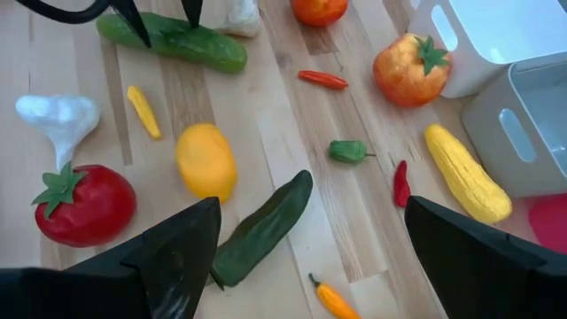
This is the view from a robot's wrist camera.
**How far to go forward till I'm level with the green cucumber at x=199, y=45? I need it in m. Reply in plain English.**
Looking down the gripper's axis, the fingertips are behind the green cucumber at x=199, y=45 by 0.239 m.

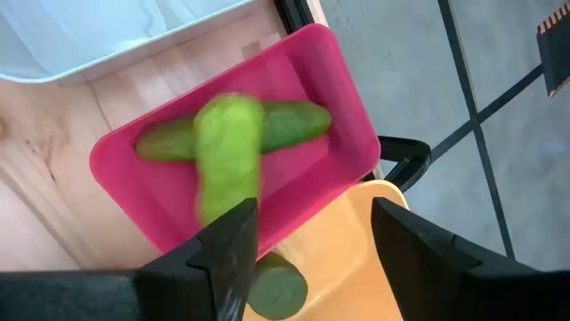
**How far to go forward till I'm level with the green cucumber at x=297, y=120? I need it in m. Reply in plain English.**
Looking down the gripper's axis, the fingertips are behind the green cucumber at x=297, y=120 by 0.140 m.

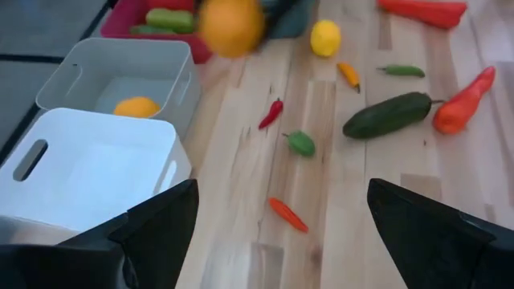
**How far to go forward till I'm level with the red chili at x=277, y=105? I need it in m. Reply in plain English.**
Looking down the gripper's axis, the fingertips are behind the red chili at x=277, y=105 by 0.292 m.

